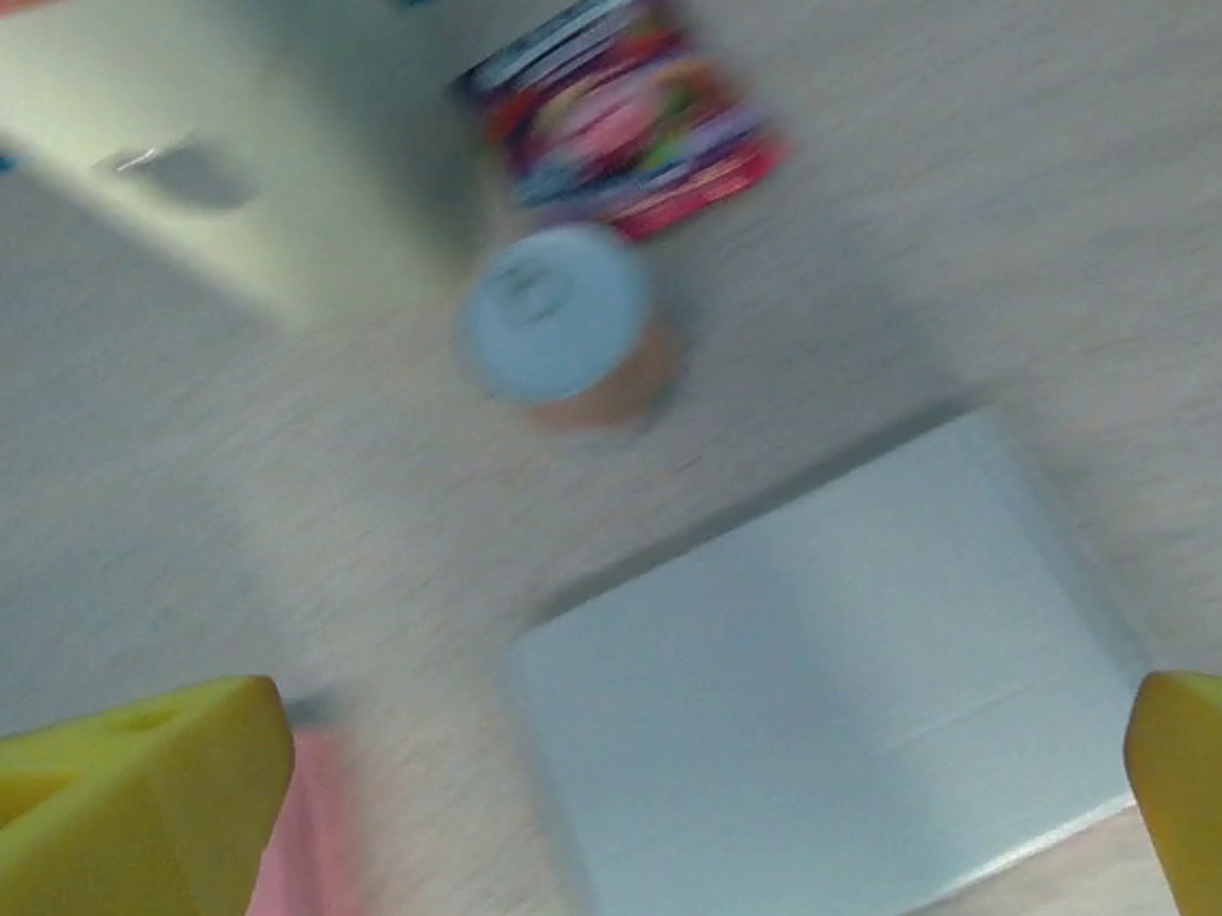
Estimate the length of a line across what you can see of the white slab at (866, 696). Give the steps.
True span ~ 19.1 cm
Endpoints: (566, 843), (1087, 589)
Span in the image = sqrt((1087 - 566)**2 + (843 - 589)**2) = 580 px
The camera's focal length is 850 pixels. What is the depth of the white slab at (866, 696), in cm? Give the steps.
Depth = focal length * true span / span in the image = 850 * 19.1 / 580 = 28.0 cm
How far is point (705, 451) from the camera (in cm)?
35.6
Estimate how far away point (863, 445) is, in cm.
34.0
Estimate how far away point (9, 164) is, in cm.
55.5
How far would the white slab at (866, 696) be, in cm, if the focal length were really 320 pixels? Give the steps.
Depth = focal length * true span / span in the image = 320 * 19.1 / 580 = 10.5 cm
